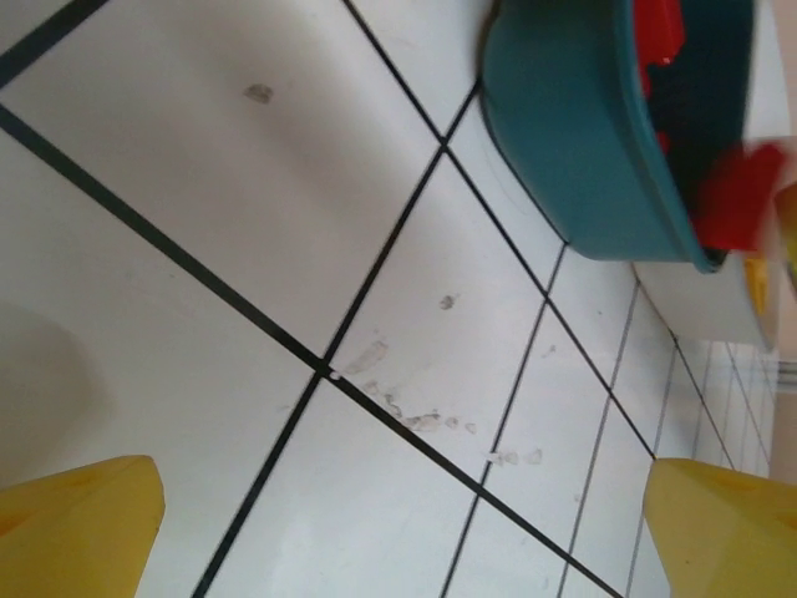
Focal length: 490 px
The displacement from the fingertips to the teal tray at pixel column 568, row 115 in the end-effector frame is 6 centimeters to the right, 5 centimeters up and 12 centimeters forward.
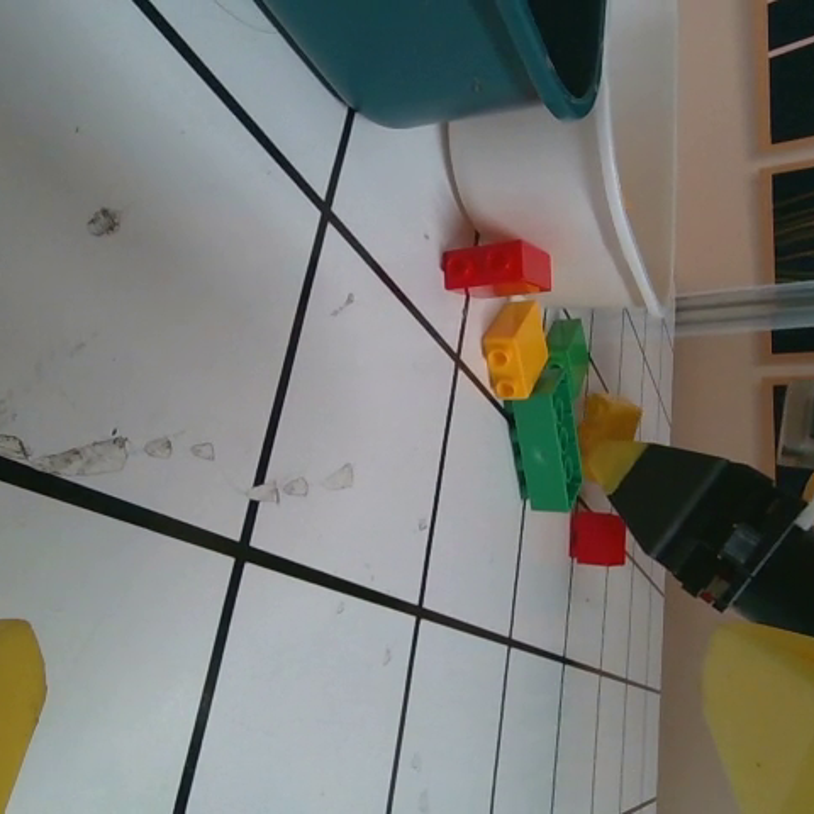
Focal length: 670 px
The displacement from the fingertips to the teal container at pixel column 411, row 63 in the end-effector frame is 1 centimeter to the right, 8 centimeters up and 12 centimeters forward.
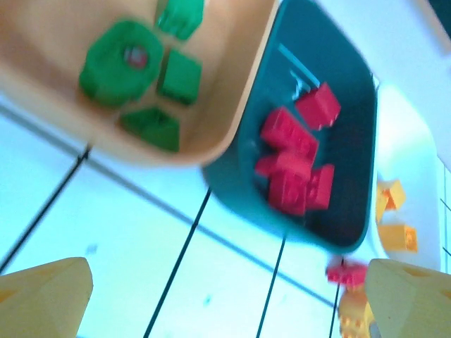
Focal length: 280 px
The displacement from the fingertips to the green lego at pixel column 122, row 63 in the end-effector frame is 7 centimeters to the left, 5 centimeters up and 13 centimeters forward.
